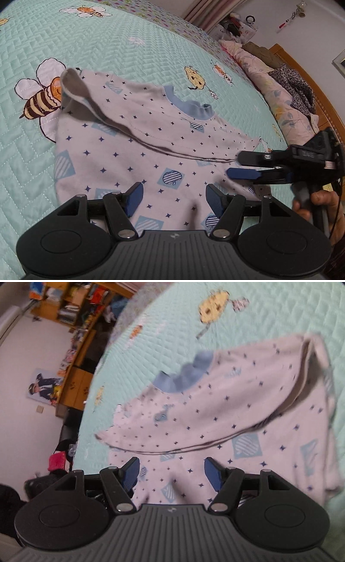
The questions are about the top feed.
How much more distant than the printed bee seen at 41,99 is the quilted mint bedspread seen at 108,38 (m)? -> 0.138
Tell me the distance from the camera to the surface at 148,198. Give it in m. -> 0.151
Depth reading at the surface at 231,202 (m)? -> 0.086
Could you estimate how much farther the surface at 224,72 is from the camera than the surface at 182,203 (m)? -> 0.484
Need depth of the surface at 182,105 from the camera. Give it in m. -> 0.276
